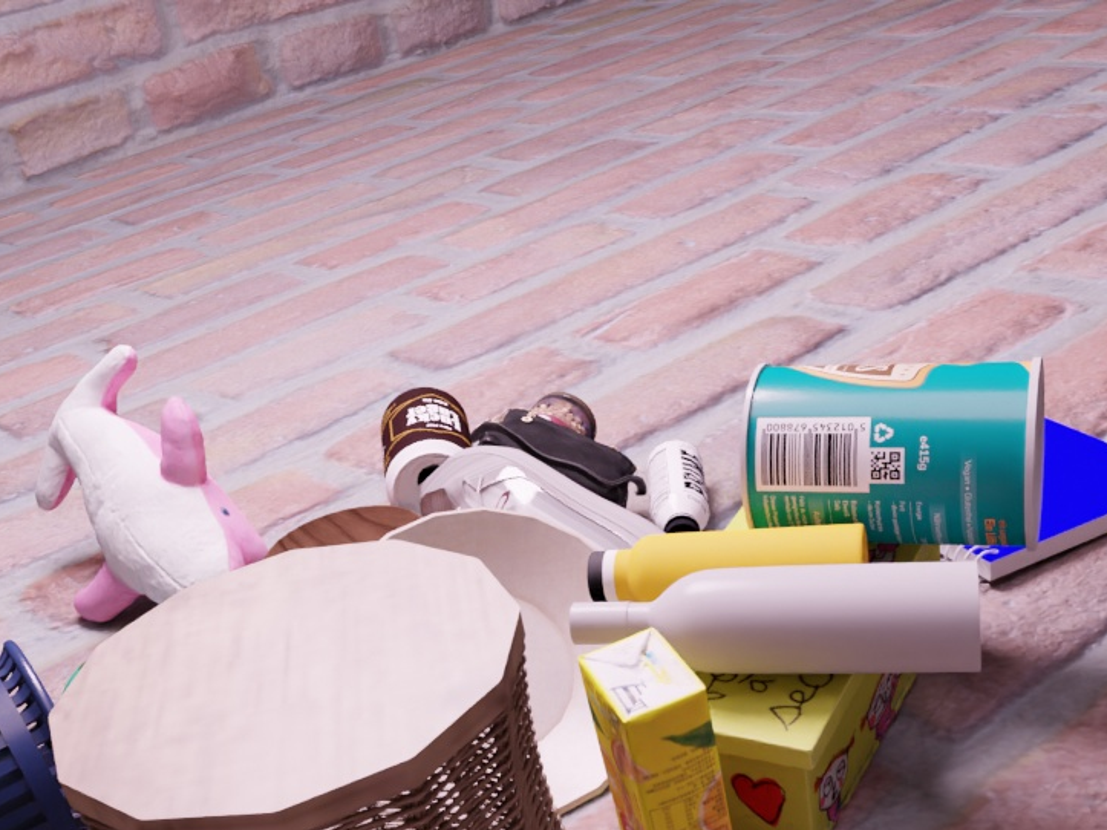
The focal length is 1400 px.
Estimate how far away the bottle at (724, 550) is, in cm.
73.6
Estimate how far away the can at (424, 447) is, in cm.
109.0
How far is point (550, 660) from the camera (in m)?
0.772
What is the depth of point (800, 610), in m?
0.658
